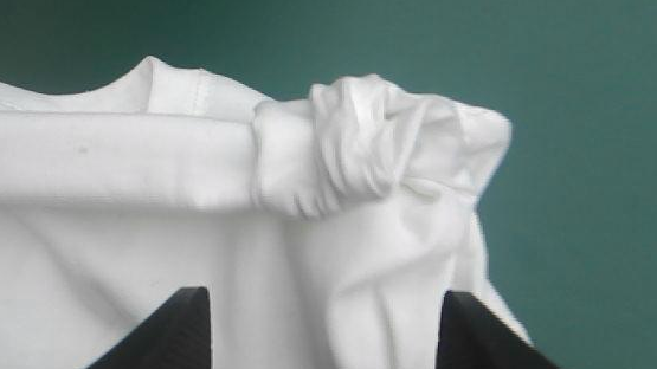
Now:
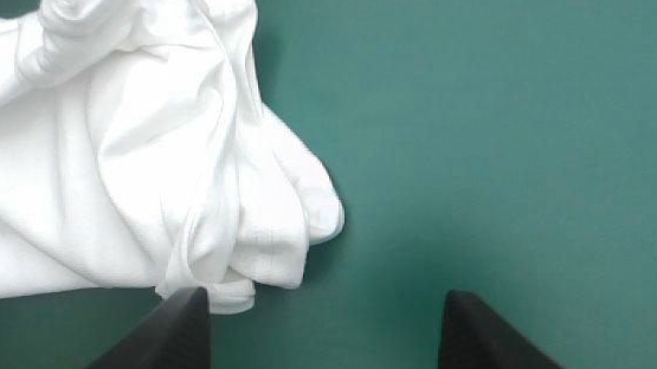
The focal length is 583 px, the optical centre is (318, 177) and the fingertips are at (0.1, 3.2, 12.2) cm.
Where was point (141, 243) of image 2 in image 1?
out of view
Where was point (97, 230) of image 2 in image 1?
[269, 367]
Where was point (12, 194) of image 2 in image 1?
[157, 288]
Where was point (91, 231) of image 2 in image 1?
[261, 366]
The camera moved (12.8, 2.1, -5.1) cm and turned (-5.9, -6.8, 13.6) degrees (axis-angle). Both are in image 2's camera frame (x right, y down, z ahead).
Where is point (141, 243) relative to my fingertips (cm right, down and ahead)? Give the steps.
Same point in image 1: out of view, so can't triangulate
Estimated depth ~ 25.4 cm
Right of the camera = (x - centre x) * depth / focal length = (141 - 318) * 25.4 / 583 = -7.7 cm
Down from the camera = (y - centre y) * depth / focal length = (243 - 177) * 25.4 / 583 = 2.9 cm
Offset = (right, down, depth) - fingertips = (-7.7, 2.9, 25.4) - (0.1, 3.2, 12.2) = (-7.8, -0.3, 13.2) cm
Between the fingers? no
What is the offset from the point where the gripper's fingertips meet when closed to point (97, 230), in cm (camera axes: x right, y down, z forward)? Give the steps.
Same point in image 1: (269, 367)
Lens distortion: small
Corrected for the turn = (269, 367) rotated by (5.9, 6.8, -13.6) degrees = (376, 301)
Disparity in x = 376 - 97 = 279 px
Pixels from centre = 376 - 318 = 58 px
Depth = (focal length * move right - pixels from centre * move ahead) / disparity = (583 * 12.8 - 58 * (-5.1)) / 279 = (7462.4 - (-295.8)) / 279 = 7758.2 / 279 = 27.8 cm
Right of the camera = (x - centre x) * depth / focal length = (97 - 318) * 27.8 / 583 = -10.5 cm
Down from the camera = (y - centre y) * depth / focal length = (230 - 177) * 27.8 / 583 = 2.5 cm
Offset = (right, down, depth) - fingertips = (-10.5, 2.5, 27.8) - (0.1, 3.2, 12.2) = (-10.6, -0.7, 15.6) cm
Between the fingers? no
